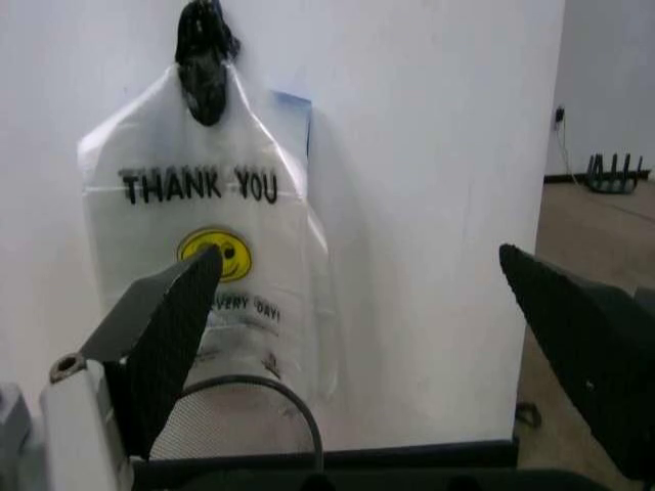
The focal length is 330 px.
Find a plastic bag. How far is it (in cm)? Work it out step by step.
Position in the image: (176, 184)
Endpoints: (94, 259), (315, 219)
Apparent size = sqrt((315 - 94)^2 + (259 - 219)^2) = 225 px
Real size ≈ 30.3 cm
Distance from the camera = focal length * real size / apparent size = 330 * 30.3 / 225 = 44.4 cm
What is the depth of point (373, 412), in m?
0.601
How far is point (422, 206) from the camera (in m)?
0.518
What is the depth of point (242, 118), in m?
0.439
